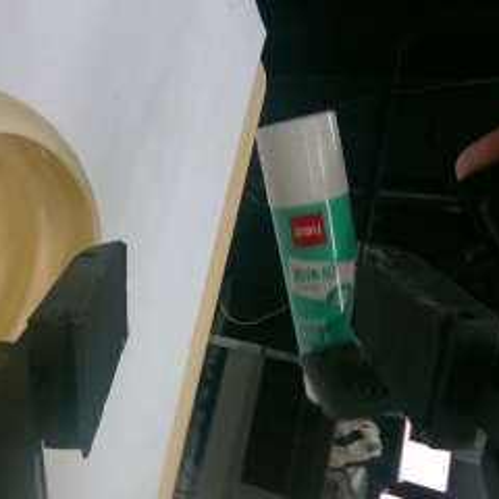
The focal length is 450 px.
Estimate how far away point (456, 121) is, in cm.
149.3
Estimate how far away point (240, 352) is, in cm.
172.1
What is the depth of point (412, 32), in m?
1.35
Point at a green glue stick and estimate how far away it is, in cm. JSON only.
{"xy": [298, 142], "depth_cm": 13.6}
